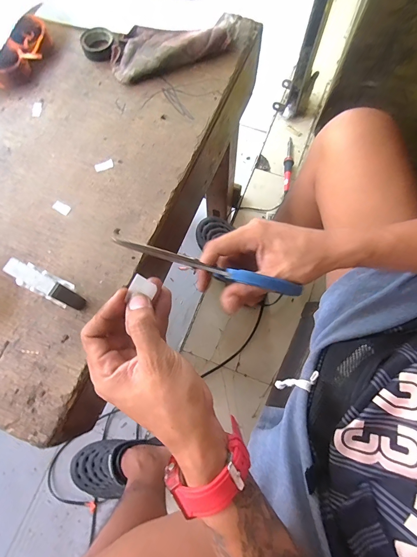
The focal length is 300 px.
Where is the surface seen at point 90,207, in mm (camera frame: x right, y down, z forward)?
(-143, -86, 364)

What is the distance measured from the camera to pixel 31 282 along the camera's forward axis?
10.69 inches

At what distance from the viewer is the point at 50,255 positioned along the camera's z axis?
34.5cm

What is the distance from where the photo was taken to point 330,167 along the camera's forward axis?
408 millimetres

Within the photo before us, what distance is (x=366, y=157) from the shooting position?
0.372m

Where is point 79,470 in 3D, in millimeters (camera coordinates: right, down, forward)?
(-285, 426, 666)

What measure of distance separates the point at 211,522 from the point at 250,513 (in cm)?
3.0

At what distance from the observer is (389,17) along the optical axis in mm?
373

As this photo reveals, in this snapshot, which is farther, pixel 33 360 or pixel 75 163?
pixel 75 163

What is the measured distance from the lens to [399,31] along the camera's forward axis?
382mm

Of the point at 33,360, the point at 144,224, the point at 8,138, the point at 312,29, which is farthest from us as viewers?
the point at 312,29

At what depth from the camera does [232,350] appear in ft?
2.588

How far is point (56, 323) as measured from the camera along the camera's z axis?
32.1 cm

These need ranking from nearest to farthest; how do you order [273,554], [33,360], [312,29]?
[273,554]
[33,360]
[312,29]

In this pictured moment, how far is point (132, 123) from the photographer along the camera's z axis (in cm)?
40.2

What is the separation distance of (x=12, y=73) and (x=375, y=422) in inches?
24.59

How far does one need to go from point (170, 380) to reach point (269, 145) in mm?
958

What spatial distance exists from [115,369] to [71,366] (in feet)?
0.329

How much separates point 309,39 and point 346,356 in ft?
2.864

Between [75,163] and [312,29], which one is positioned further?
[312,29]

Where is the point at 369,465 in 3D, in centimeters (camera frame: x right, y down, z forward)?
(16.1, 18.6, 29.9)

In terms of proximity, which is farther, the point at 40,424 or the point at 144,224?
the point at 144,224

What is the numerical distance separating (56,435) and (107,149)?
336 mm
